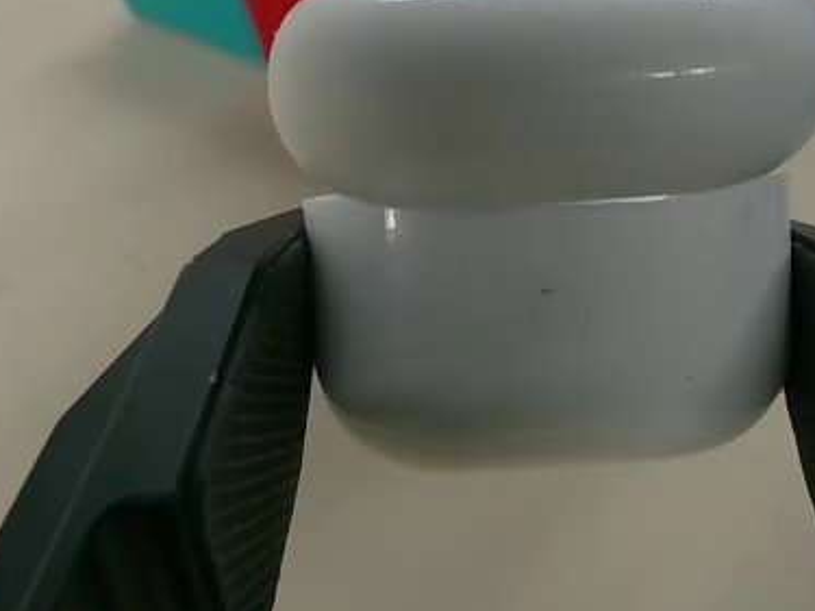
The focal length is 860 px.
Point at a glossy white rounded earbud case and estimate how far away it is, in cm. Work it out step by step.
Pixel: (548, 248)
Edge pixels: (306, 226), (786, 198)
Size in the image = sqrt((786 - 306)^2 + (226 - 198)^2) = 481 px
True size: about 5.0 cm
Depth = focal length * true size / size in the image = 860 * 5.0 / 481 = 8.9 cm
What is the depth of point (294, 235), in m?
0.09
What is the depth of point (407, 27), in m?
0.08
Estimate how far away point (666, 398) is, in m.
0.09
